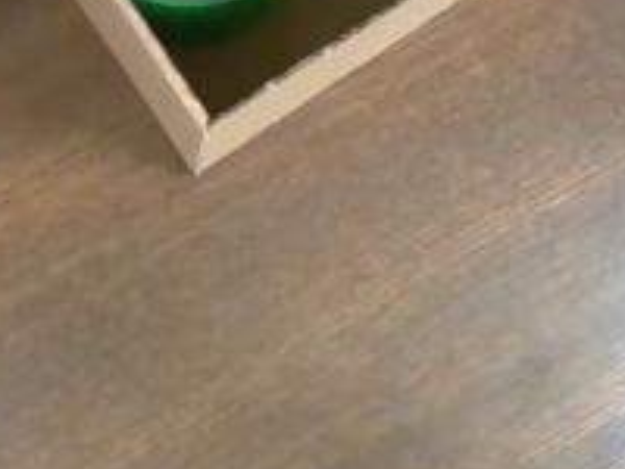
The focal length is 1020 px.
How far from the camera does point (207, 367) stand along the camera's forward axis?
1.225 ft

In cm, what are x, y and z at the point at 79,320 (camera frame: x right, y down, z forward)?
(-8.6, 3.2, 36.8)

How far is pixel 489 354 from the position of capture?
0.387 metres

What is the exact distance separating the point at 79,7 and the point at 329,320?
0.493ft

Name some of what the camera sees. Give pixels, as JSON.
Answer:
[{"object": "container", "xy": [242, 73]}]

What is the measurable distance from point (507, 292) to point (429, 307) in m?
0.029

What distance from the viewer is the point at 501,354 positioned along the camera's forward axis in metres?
0.387

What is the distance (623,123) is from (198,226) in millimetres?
164

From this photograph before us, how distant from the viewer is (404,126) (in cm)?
38.7

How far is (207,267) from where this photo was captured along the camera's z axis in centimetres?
37.5

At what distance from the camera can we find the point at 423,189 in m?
0.387

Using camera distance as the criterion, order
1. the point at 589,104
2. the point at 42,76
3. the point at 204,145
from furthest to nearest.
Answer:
the point at 589,104, the point at 42,76, the point at 204,145

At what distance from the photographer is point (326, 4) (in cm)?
38.3

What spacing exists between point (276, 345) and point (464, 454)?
0.255 feet

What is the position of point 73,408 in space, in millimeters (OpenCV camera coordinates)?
(-88, 63, 366)

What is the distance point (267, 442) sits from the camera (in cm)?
37.5

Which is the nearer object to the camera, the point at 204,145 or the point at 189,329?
the point at 204,145

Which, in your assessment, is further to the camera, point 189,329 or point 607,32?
point 607,32
